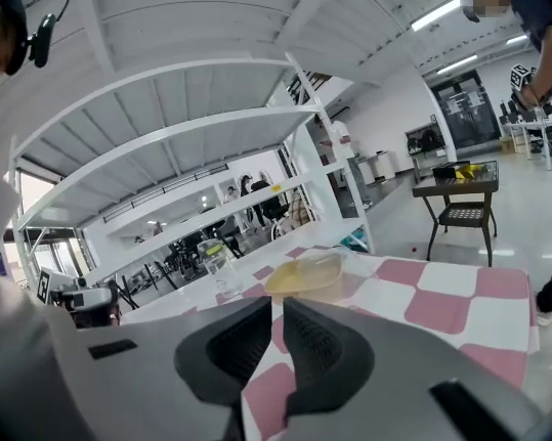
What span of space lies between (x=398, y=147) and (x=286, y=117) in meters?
4.130

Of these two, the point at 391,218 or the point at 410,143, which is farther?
the point at 410,143

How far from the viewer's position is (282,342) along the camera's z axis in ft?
0.690

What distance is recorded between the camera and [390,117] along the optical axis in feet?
9.921

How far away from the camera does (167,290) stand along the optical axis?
2422 mm

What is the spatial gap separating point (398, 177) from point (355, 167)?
2.364m

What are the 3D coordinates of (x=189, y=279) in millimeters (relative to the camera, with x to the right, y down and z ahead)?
(-1501, 1033, 2400)

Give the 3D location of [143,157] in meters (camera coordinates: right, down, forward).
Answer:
(-0.679, -0.330, 0.625)

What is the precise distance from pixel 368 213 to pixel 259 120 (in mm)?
1939

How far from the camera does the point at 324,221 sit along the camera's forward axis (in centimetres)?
138.6

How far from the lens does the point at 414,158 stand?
115.63 inches

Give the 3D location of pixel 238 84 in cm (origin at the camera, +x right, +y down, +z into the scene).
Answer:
(-27.7, -100.0, 91.0)

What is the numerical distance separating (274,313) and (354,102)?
528.4 cm

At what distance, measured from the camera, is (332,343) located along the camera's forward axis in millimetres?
60

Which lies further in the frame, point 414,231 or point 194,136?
point 414,231

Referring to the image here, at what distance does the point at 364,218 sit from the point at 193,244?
150.63 inches

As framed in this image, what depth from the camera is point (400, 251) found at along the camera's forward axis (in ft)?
4.352

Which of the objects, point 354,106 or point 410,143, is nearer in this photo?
point 410,143

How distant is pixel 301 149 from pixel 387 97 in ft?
12.606

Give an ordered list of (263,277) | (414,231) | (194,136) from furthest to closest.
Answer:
(414,231)
(194,136)
(263,277)

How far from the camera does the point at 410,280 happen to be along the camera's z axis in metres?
0.204

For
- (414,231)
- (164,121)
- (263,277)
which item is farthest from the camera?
(414,231)

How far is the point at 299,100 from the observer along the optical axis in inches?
40.10
